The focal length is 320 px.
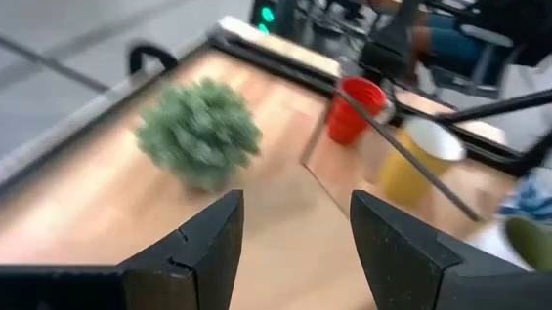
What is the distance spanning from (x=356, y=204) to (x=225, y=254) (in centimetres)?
4.5

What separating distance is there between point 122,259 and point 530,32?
2026mm

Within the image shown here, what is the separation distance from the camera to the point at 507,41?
1.59 meters

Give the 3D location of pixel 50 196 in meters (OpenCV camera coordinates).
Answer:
(-0.279, 0.051, 0.385)

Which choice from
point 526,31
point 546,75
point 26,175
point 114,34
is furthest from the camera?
point 546,75

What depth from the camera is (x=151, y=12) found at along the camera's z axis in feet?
8.95

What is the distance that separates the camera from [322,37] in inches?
104.31

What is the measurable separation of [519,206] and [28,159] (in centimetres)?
71.5

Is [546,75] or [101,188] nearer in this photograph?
[101,188]

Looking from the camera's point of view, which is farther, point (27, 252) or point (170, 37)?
point (170, 37)

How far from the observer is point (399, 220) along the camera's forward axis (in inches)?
3.18

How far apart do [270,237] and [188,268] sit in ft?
1.06

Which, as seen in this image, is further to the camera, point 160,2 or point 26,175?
point 160,2

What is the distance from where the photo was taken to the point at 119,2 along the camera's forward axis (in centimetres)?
272.1

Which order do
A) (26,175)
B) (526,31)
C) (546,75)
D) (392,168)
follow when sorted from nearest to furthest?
(26,175)
(392,168)
(526,31)
(546,75)

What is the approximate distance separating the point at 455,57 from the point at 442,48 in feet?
0.30

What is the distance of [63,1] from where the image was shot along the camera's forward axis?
8.219 feet

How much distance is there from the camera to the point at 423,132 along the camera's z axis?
1.579 feet

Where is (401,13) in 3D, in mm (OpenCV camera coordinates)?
(240, -273, 601)

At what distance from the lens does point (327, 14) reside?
2.81 m

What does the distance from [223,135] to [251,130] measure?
3.8 centimetres

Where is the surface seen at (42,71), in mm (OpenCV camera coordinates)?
(-1402, -502, 1855)

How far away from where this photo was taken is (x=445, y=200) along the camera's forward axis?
1.839 feet
